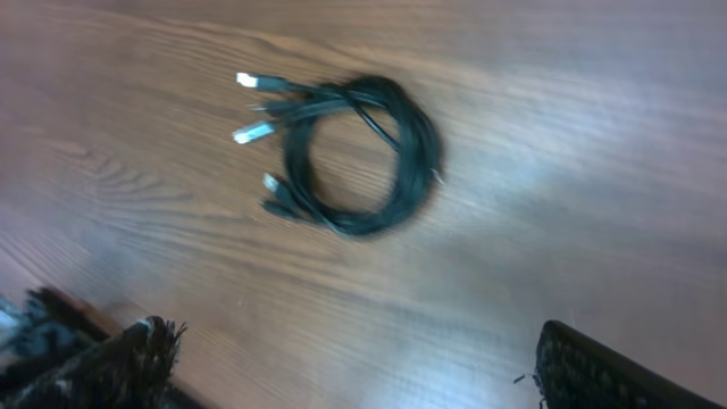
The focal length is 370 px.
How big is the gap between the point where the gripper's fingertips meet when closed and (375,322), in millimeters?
203

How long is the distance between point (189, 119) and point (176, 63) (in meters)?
0.06

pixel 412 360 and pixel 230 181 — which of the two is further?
pixel 230 181

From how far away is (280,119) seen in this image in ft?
1.04

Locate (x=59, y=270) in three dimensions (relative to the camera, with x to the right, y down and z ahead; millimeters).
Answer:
(-396, 90, 480)

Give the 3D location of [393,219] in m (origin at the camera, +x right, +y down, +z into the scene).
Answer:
(0.024, 0.013, 0.269)

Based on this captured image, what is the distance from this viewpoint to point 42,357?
0.38 metres

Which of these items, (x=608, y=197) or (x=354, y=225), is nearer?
(x=608, y=197)

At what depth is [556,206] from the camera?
0.761 ft

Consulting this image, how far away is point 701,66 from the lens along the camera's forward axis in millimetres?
199

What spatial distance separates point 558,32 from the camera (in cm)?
22.7

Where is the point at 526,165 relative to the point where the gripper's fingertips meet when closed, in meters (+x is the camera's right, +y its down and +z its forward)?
(0.108, -0.059, 0.143)

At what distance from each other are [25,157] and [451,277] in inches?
23.34

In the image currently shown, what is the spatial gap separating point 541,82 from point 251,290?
28.8 centimetres

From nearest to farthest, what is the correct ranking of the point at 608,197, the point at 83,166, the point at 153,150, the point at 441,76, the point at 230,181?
the point at 608,197 → the point at 441,76 → the point at 230,181 → the point at 153,150 → the point at 83,166

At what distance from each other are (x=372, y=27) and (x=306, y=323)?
0.25m

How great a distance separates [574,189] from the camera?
0.746 ft

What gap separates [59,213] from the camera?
18.69 inches

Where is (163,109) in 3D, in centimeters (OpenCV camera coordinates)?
(-20.6, -9.7, 38.2)

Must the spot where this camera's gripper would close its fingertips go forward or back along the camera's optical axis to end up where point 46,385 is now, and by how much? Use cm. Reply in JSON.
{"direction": "back", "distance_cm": 3.5}

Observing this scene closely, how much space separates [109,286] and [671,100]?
54.9 cm

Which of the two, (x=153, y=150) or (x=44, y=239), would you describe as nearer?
(x=153, y=150)

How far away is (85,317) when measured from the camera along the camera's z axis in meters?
0.46

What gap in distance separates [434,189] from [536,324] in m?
0.11

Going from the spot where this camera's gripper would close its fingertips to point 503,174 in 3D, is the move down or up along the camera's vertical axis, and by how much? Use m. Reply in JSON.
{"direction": "up", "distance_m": 0.054}

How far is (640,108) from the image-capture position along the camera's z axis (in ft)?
0.69

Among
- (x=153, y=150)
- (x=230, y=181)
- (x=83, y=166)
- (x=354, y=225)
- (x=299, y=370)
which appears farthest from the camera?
(x=83, y=166)
